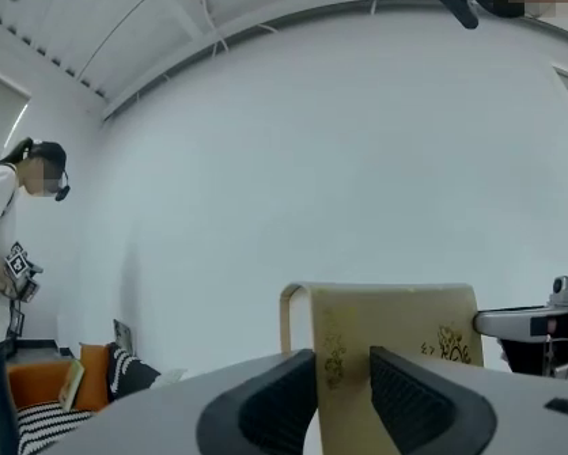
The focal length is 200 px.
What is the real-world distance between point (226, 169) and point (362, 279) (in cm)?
68.7

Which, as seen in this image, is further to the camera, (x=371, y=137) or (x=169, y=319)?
(x=169, y=319)

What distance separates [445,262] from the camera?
0.42m

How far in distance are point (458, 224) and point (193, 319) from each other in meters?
0.95

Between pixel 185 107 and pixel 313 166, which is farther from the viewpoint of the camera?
pixel 185 107

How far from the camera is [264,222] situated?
0.70 metres

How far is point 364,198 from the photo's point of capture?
0.57m

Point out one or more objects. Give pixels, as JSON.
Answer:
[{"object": "cover", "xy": [406, 333]}]

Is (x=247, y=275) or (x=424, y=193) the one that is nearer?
(x=424, y=193)

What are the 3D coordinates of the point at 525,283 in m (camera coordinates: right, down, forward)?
(0.632, 0.142, 0.292)

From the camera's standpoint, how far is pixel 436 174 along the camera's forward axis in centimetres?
48.5

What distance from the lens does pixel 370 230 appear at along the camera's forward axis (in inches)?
21.19

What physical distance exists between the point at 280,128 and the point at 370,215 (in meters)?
0.51

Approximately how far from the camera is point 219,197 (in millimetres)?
832

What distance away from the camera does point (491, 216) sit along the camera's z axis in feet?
1.25

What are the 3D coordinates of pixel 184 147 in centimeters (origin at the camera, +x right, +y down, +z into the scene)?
(-54.2, -42.3, 107.1)

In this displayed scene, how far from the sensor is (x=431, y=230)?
45.8 centimetres

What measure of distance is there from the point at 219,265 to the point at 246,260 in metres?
0.12
